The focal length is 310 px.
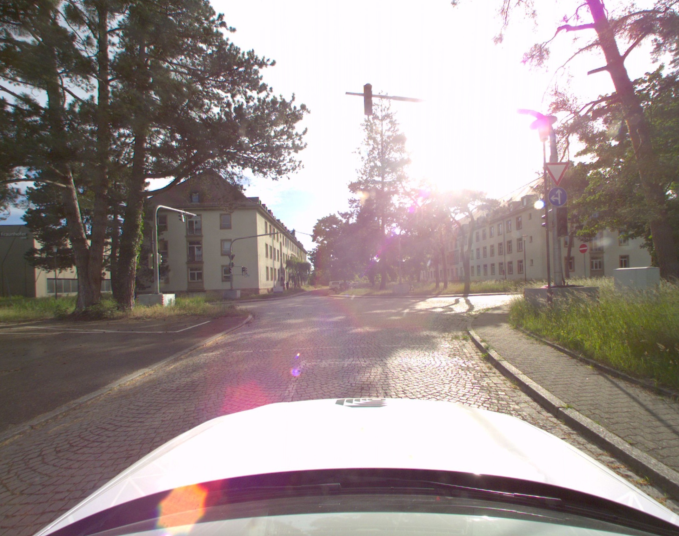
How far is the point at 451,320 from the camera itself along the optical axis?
1129 cm

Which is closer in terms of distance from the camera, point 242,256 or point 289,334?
point 289,334

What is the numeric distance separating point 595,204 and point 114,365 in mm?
25238

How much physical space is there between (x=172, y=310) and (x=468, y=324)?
558 inches

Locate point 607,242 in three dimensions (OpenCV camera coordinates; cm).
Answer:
(3868, -368, 4252)

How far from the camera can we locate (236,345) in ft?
26.0

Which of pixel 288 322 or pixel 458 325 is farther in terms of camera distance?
pixel 288 322

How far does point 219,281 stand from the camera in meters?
42.2

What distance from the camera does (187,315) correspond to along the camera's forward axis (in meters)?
14.4

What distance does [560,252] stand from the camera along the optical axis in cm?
4246

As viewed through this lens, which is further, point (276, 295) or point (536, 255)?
point (536, 255)

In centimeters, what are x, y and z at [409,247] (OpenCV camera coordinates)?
(767, -220, 3347)

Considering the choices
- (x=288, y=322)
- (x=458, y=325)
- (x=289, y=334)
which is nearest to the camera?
(x=289, y=334)

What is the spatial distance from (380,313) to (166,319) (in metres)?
9.44

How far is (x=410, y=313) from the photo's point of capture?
13.8 metres

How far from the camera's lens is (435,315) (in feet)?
43.1

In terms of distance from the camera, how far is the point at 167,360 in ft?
22.2

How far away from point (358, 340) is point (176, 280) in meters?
40.8

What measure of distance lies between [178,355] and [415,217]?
72.0ft

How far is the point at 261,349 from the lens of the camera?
23.7 feet

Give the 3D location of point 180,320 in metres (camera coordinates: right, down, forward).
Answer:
(-6.63, 2.20, 13.22)

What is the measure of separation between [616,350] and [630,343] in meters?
0.34

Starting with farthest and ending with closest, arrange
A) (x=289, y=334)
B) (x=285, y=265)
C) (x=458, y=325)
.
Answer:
(x=285, y=265) > (x=458, y=325) > (x=289, y=334)
